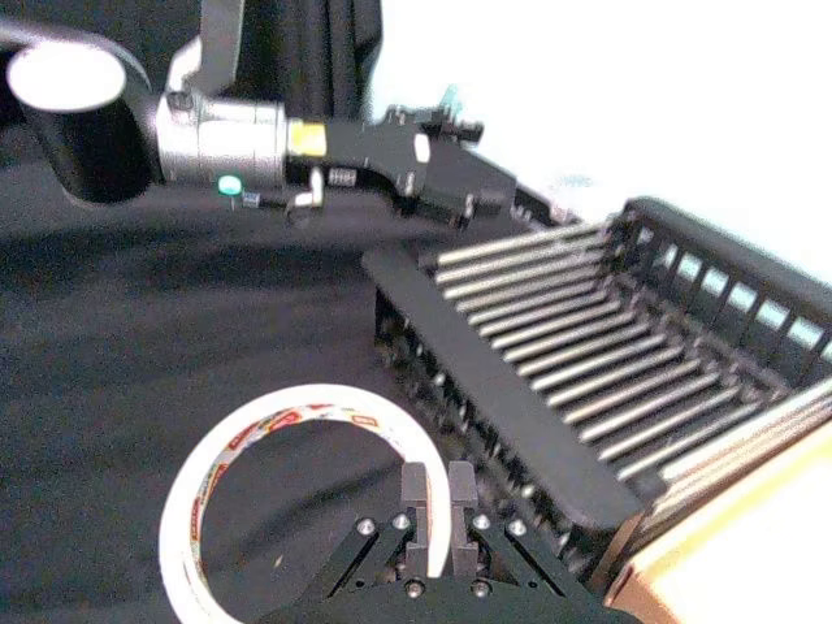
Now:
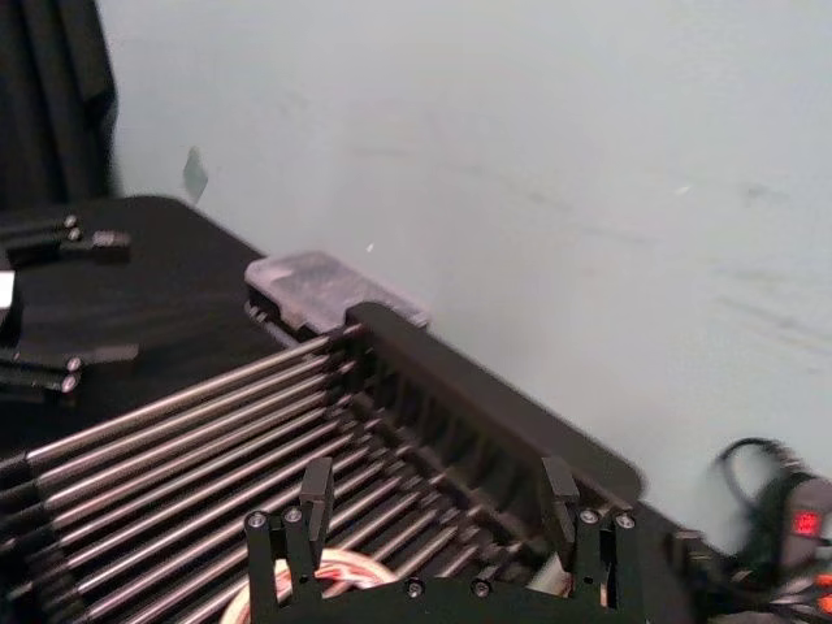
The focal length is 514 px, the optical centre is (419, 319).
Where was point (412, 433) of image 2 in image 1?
[675, 305]
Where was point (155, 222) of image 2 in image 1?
hidden
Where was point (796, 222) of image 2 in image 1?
out of view
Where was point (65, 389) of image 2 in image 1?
[466, 216]
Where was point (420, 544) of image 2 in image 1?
[686, 381]
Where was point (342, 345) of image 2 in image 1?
[621, 227]
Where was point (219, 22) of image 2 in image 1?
out of view
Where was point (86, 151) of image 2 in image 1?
[352, 86]
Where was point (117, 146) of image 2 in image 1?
[373, 83]
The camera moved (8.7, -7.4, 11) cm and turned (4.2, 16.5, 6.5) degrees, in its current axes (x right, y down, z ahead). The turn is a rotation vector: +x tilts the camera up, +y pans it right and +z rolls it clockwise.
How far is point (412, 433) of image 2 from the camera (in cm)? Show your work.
Same point in image 1: (675, 305)
Lens distortion: small
With the camera's turn undone = (675, 305) rotated by (-4.2, -16.5, -6.5) degrees = (509, 324)
Parallax in y = 324 - 433 = -109 px
Pixels from centre = 324 - 319 = 5 px
Depth = (focal length · move down - pixels from centre · move ahead) / parallax = (514 · (-7.4) - 5 · 11) / (-109) = (-3803.6 - 55) / (-109) = -3858.6 / (-109) = 35.4 cm
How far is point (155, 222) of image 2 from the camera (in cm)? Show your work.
Same point in image 1: hidden, so can't triangulate
Depth ≈ 65.3 cm
